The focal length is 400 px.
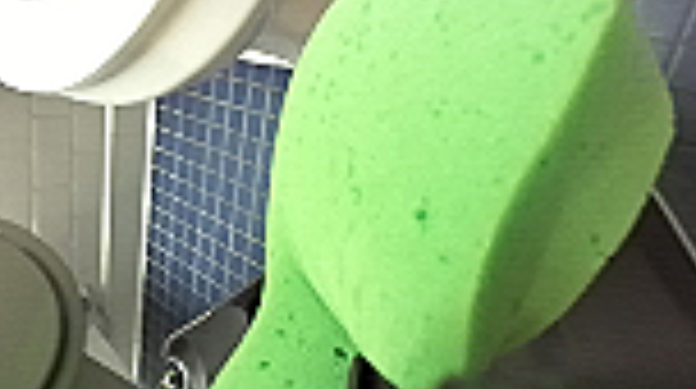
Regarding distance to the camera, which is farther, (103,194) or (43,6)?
(103,194)

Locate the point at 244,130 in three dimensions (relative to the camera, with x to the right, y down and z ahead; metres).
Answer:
(-0.213, -0.132, 0.815)

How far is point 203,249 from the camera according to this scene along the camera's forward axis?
94.8 cm

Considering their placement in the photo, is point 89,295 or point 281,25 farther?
point 89,295

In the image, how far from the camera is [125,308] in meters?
1.11

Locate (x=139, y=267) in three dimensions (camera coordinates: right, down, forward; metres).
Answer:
(-0.589, 0.207, 1.100)

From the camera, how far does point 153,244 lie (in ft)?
3.49

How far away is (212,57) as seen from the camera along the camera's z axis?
303mm

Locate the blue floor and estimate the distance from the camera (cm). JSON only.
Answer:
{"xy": [199, 189], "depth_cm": 92.4}

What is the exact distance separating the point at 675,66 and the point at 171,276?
3.527 ft

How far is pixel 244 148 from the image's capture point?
82.3 centimetres

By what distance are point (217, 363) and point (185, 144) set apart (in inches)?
22.63

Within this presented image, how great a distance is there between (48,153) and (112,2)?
2.444 feet

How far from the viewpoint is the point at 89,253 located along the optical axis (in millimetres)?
971

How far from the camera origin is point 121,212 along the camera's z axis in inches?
39.55

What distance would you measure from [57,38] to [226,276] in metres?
0.69

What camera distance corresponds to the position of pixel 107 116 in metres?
0.91
